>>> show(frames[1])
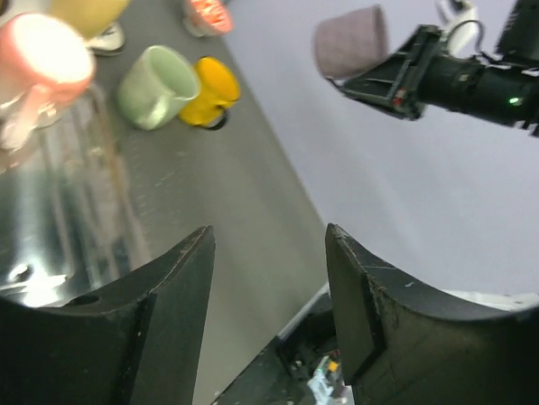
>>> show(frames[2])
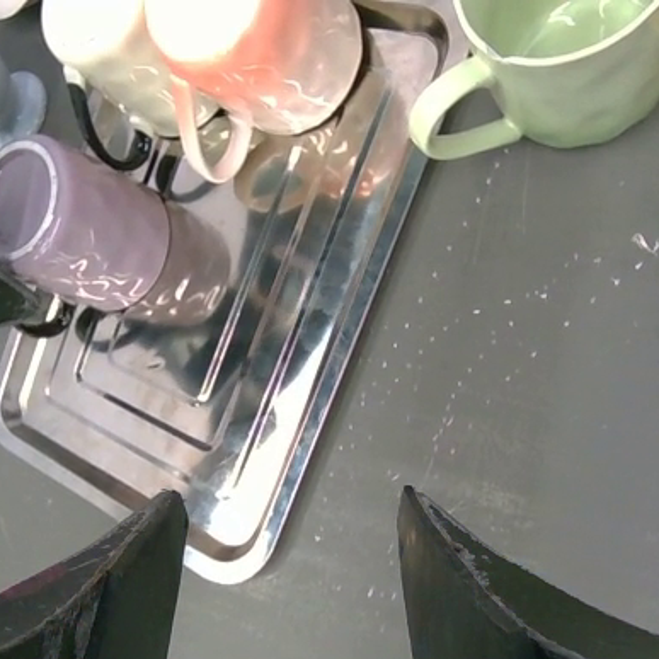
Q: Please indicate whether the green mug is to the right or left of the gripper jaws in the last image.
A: Right
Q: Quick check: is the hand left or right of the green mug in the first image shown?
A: Right
